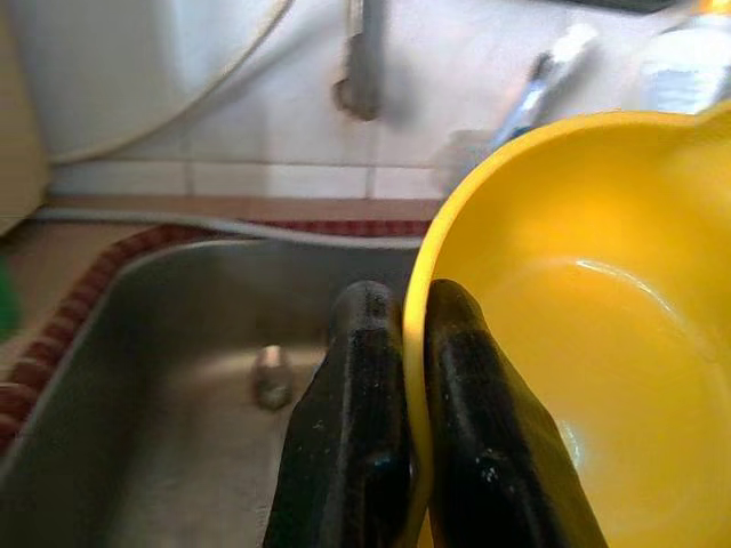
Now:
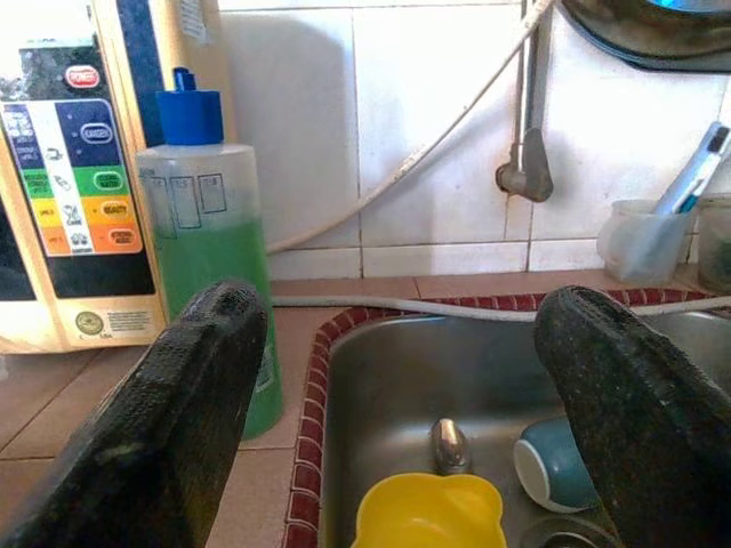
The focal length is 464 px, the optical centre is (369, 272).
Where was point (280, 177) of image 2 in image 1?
[78, 69]
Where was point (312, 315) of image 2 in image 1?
[110, 232]
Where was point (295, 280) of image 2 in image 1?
[109, 194]
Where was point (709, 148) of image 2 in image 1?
[533, 78]
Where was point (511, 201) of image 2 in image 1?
[350, 122]
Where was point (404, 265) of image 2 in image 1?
[237, 184]
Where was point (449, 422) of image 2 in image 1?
[275, 349]
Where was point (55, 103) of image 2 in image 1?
out of view
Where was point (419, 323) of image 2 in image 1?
[235, 246]
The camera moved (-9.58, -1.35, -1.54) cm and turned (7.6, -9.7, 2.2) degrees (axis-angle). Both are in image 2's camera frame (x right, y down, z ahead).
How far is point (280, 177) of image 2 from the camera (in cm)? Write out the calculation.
Same point in image 1: (78, 69)
Lens distortion: small
With the camera's turn undone = (78, 69) rotated by (-7.6, 9.7, -2.2) degrees = (182, 160)
Disparity in x = 182 - 280 = -98 px
Pixels from centre = 182 - 369 = -187 px
Depth = (focal length * move right - pixels from centre * move ahead) / disparity = (464 * (-9.58) - (-187) * (-1.54)) / (-98) = (-4445.12 - 287.98) / (-98) = -4733.1 / (-98) = 48.3 cm
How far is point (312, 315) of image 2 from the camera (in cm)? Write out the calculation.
Same point in image 1: (110, 232)
Lens distortion: small
With the camera's turn undone = (110, 232) rotated by (-7.6, 9.7, -2.2) degrees = (205, 302)
Disparity in x = 205 - 312 = -107 px
Pixels from centre = 205 - 369 = -164 px
Depth = (focal length * move right - pixels from centre * move ahead) / disparity = (464 * (-9.58) - (-164) * (-1.54)) / (-107) = (-4445.12 - 252.56) / (-107) = -4697.68 / (-107) = 43.9 cm
